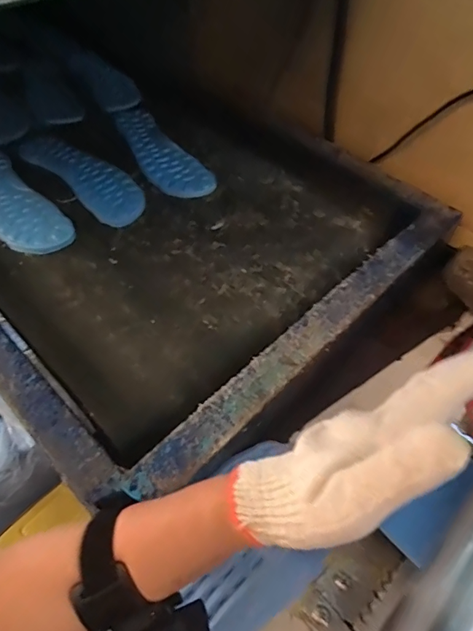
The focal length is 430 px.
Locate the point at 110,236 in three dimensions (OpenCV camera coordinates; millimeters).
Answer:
(-167, -105, 574)

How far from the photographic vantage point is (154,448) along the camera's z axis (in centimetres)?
39.6

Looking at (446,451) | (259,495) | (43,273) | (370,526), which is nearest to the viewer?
(446,451)

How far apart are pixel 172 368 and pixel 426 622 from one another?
1.017 feet

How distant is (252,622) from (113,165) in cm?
59.5

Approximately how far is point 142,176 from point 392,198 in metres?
0.373

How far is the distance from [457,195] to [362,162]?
14.9 cm

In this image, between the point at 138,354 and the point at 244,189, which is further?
the point at 244,189

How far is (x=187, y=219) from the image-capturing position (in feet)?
1.949

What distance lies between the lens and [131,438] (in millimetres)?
405

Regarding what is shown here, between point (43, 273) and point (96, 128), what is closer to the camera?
point (43, 273)

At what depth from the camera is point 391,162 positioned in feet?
2.147

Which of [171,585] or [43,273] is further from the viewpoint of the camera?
[43,273]

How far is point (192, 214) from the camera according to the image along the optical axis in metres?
0.602

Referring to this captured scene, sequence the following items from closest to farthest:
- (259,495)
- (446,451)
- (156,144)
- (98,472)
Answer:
1. (446,451)
2. (259,495)
3. (98,472)
4. (156,144)

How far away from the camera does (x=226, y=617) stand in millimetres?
373

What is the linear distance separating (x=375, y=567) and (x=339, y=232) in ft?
1.382

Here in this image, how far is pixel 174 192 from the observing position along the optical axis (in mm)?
623

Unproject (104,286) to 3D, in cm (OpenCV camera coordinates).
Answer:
(-15.9, -3.4, 52.0)

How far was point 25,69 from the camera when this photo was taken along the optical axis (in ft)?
2.373

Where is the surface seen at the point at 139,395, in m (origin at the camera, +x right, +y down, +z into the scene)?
(-0.098, 0.081, 0.437)

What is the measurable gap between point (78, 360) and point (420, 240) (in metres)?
0.446

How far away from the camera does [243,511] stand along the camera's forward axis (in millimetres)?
237
